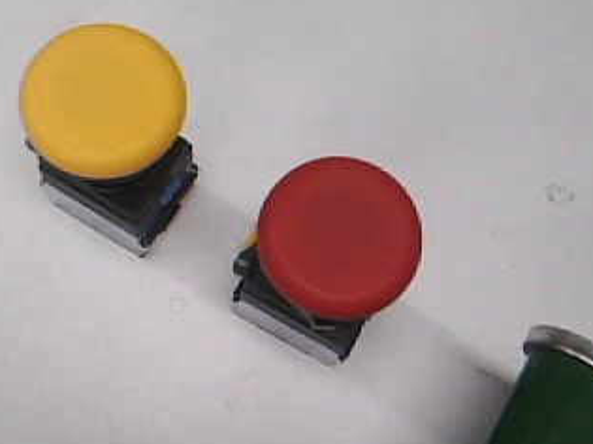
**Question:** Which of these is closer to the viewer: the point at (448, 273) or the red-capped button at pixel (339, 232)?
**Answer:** the red-capped button at pixel (339, 232)

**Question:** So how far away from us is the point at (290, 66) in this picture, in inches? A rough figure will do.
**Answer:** 12in

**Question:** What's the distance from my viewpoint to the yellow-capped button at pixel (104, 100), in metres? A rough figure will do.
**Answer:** 0.22m

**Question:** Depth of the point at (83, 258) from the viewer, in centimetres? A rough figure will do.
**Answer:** 28cm

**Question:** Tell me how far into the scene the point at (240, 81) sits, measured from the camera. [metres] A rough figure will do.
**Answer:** 0.30m

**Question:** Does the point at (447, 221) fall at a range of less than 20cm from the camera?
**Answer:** no

